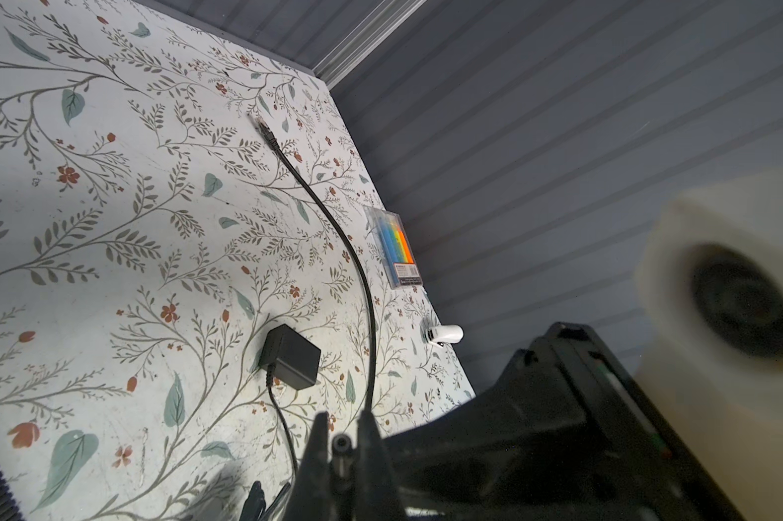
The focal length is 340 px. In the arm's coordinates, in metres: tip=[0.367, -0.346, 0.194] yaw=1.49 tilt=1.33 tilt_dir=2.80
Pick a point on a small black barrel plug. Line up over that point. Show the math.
Small black barrel plug: at (340, 445)
Spot straight below the gripper: (98, 503)
Offset right in the image ≈ -0.003 m
Offset up in the image ≈ -0.003 m
Image right, in the arm's axes = (cos(yaw), sin(yaw)) = (cos(1.49), sin(1.49)) = (0.081, 0.997)
Image up, in the arm's axes = (-sin(yaw), cos(yaw)) = (-0.997, 0.081)
Move = offset right × image right + offset up × image up = -0.003 × (0.081, 0.997) + (-0.003) × (-0.997, 0.081) = (0.003, -0.003) m
New position = tip + move = (0.367, -0.346) + (0.003, -0.003) = (0.370, -0.349) m
Length of the move = √(0.003² + (-0.003)²) = 0.004 m
Lined up before moving (within 0.02 m)? 0.004 < 0.02, so yes
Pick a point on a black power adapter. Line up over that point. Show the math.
Black power adapter: at (290, 363)
Spot straight below the gripper: (98, 503)
Offset right in the image ≈ 0.100 m
Offset up in the image ≈ 0.097 m
Image right, in the arm's axes = (cos(yaw), sin(yaw)) = (cos(1.49), sin(1.49)) = (0.081, 0.997)
Image up, in the arm's axes = (-sin(yaw), cos(yaw)) = (-0.997, 0.081)
Move = offset right × image right + offset up × image up = 0.100 × (0.081, 0.997) + 0.097 × (-0.997, 0.081) = (-0.089, 0.108) m
New position = tip + move = (0.367, -0.346) + (-0.089, 0.108) = (0.278, -0.238) m
Length of the move = √((-0.089)² + 0.108²) = 0.140 m
Lined up before moving (within 0.02 m)? 0.140 ≥ 0.02, so no
